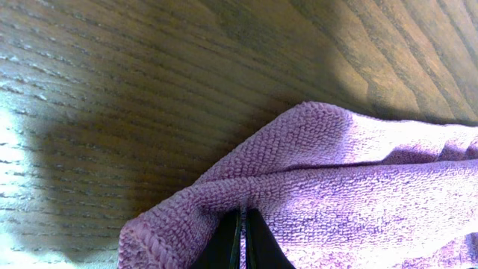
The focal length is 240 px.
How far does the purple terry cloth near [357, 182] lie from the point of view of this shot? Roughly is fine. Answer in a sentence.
In camera coordinates, the purple terry cloth has a depth of 106 millimetres.
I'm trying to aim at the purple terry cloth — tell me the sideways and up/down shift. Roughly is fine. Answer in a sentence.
Getting the TCP in line with the purple terry cloth takes 52 millimetres right and 7 millimetres up.
